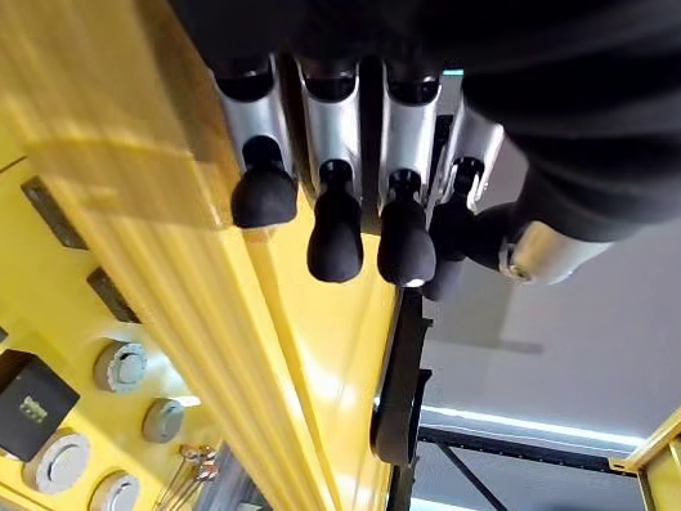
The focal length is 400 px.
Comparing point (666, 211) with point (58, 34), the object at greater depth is point (58, 34).
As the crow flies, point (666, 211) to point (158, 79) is 14.6 centimetres.
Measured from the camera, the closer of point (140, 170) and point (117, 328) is point (140, 170).
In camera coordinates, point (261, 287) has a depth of 19.5 centimetres.
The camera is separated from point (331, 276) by 10.9 centimetres.
